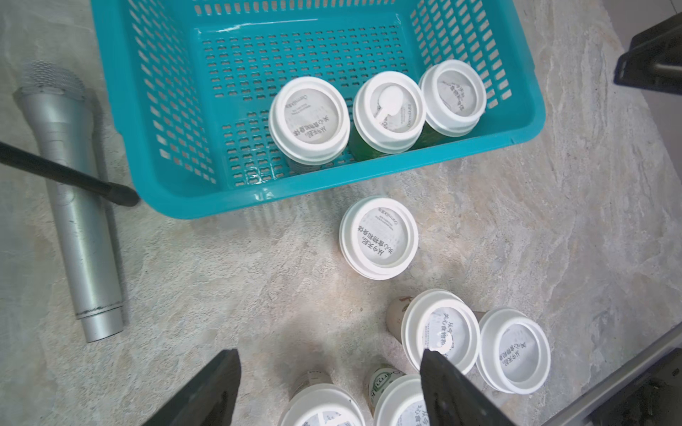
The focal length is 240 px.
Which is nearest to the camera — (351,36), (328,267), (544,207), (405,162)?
(405,162)

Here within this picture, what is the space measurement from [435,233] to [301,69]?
0.252 meters

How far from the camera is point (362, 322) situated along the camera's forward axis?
0.877 ft

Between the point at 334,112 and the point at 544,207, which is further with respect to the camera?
the point at 544,207

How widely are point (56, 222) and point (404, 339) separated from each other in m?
0.313

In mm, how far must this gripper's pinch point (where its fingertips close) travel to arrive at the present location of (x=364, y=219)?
135

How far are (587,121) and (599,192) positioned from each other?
108 millimetres

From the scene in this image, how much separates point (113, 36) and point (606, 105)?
0.647 metres

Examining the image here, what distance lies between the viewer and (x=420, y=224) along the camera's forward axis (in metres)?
0.297

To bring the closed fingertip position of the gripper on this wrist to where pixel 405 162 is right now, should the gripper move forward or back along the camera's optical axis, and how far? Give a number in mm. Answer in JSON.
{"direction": "forward", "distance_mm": 96}

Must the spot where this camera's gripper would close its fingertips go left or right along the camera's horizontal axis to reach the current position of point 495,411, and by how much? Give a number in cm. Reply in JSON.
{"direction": "right", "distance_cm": 4.2}

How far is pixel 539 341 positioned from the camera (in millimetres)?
226

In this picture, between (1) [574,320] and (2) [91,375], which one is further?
(1) [574,320]

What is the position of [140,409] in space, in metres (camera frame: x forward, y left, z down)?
(0.217, 0.175, 0.161)

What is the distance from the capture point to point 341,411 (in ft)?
0.583

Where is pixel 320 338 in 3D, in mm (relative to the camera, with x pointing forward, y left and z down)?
(256, 13, 118)

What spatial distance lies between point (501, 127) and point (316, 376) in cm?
30.6

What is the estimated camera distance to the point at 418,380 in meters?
0.191

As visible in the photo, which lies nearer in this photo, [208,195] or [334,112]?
[208,195]

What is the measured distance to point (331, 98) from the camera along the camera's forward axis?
0.210 m

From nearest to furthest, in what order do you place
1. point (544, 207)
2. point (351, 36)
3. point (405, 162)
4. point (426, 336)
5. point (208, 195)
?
point (208, 195), point (405, 162), point (426, 336), point (351, 36), point (544, 207)

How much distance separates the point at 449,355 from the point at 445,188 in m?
0.186

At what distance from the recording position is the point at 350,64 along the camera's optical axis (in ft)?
1.007

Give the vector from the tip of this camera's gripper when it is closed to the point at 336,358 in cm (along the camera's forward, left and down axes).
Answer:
(16.1, -0.5, 8.7)

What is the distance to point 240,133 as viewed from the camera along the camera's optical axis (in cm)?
26.7

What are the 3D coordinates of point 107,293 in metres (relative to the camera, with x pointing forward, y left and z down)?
(0.207, 0.195, 0.058)

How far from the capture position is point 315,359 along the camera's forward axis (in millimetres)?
252
